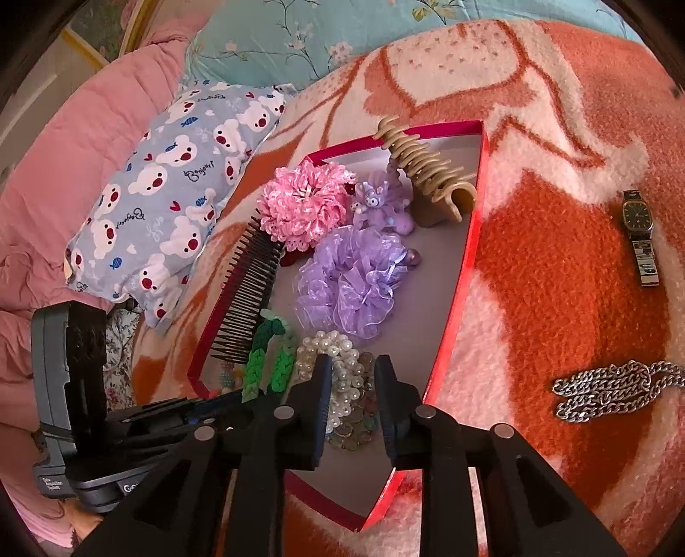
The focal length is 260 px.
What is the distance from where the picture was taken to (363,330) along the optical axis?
0.486 feet

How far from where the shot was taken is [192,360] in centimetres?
21.9

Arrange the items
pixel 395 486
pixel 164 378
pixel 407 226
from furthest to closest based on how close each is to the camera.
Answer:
pixel 164 378 > pixel 407 226 > pixel 395 486

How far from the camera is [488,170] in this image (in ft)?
0.566

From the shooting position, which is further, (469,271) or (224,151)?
(224,151)

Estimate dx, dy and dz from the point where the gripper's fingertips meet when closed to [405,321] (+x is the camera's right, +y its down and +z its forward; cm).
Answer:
(3.3, -2.0, 2.3)

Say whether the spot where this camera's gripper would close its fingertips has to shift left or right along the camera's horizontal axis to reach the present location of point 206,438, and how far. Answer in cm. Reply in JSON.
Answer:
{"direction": "left", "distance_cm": 4.5}

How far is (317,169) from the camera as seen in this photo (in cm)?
21.3

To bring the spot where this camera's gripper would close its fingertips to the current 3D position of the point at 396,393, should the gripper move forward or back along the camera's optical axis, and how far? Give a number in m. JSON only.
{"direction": "back", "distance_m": 0.036}

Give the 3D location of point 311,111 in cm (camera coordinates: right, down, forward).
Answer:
(-6.3, -31.5, 37.5)

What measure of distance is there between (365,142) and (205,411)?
0.907 feet

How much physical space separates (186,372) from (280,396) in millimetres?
167

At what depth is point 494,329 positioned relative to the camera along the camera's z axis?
0.421ft

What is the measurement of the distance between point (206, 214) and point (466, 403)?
1.504 ft

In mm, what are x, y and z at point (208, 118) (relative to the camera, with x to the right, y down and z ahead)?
(-256, -323, 358)

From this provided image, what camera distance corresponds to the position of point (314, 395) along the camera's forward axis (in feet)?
0.314

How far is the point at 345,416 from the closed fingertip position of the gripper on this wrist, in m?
0.032

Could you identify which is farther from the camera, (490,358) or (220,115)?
(220,115)

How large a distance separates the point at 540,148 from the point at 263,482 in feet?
0.902

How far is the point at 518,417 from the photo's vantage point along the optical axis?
103 mm

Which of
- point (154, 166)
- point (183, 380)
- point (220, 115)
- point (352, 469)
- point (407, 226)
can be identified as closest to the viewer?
point (352, 469)

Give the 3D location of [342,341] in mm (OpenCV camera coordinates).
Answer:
(-3, 27, 147)

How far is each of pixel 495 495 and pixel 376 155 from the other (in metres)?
0.281

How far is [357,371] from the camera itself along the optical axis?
0.143 meters

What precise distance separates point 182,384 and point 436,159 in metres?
0.314

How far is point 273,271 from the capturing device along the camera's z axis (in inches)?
9.18

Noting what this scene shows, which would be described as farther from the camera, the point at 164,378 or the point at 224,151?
the point at 224,151
